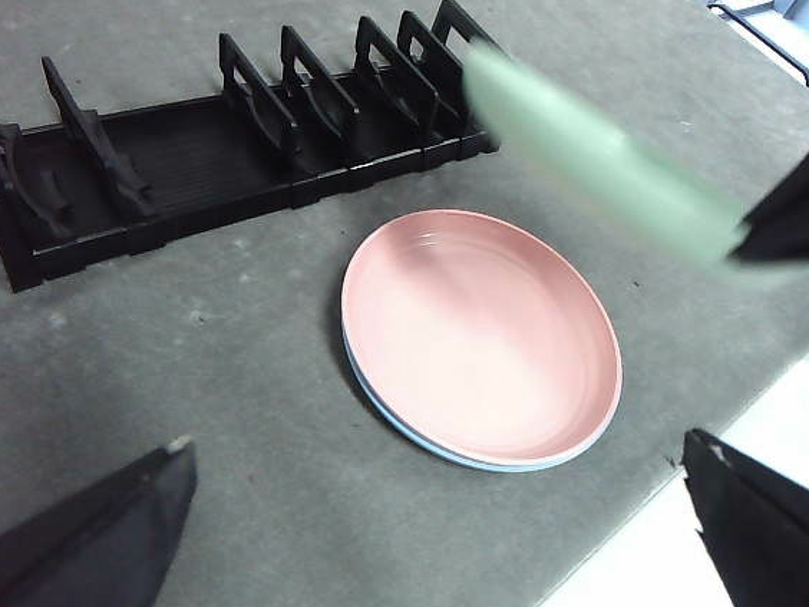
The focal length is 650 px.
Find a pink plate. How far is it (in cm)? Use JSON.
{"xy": [482, 339], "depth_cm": 46.5}
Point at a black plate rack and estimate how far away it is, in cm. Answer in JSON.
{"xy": [81, 191], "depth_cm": 43.8}
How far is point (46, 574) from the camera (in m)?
0.083
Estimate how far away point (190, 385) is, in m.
0.388
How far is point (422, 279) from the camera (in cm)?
47.8
